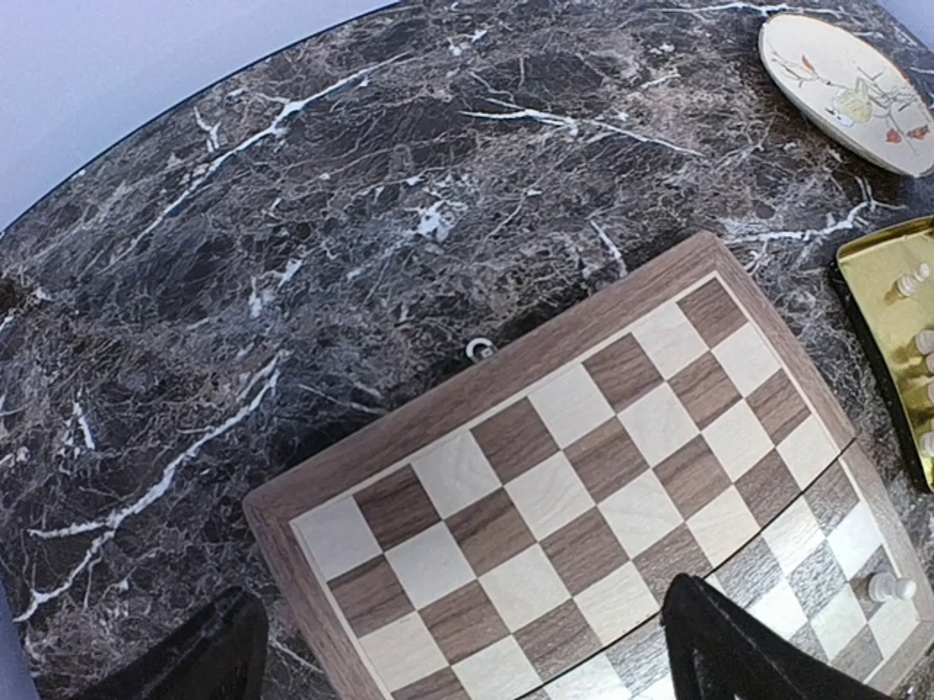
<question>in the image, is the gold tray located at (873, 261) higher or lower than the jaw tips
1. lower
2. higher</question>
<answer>2.</answer>
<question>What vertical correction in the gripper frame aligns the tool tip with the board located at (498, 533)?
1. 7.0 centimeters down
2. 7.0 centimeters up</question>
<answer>1.</answer>
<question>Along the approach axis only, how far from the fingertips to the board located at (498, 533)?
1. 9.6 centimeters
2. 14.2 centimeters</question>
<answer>1.</answer>
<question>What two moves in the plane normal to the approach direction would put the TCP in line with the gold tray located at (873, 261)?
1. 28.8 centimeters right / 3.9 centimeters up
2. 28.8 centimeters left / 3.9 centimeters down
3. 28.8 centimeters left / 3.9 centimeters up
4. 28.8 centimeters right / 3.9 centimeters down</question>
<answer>1.</answer>
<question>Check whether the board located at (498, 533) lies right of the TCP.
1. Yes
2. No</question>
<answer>1.</answer>
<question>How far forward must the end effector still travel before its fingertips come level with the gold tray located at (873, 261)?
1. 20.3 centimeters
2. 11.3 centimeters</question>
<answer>1.</answer>
